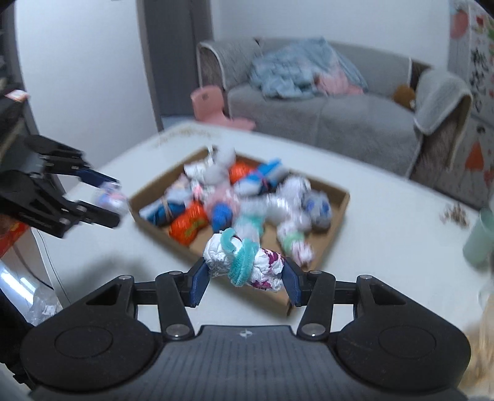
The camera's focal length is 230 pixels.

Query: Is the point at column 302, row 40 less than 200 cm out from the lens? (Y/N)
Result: Y
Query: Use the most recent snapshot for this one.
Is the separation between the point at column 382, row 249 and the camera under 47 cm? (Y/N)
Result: Y
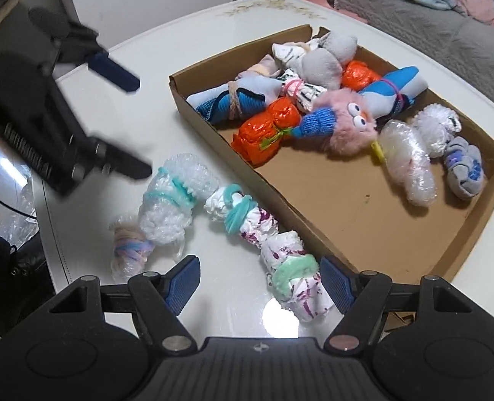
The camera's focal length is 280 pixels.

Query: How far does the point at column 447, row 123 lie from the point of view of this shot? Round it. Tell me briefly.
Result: Estimated at 23 cm.
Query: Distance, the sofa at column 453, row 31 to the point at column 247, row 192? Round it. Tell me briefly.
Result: Looks like 109 cm.
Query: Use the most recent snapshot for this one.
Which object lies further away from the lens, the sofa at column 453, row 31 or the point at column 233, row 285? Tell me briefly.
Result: The sofa at column 453, row 31 is farther.
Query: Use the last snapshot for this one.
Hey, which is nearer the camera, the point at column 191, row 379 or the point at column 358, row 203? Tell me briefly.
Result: Should be the point at column 191, row 379.
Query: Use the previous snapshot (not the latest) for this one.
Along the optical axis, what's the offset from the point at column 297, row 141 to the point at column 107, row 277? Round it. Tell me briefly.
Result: Approximately -94 cm.
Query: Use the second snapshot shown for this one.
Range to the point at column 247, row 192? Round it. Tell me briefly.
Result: Close to 26 cm.
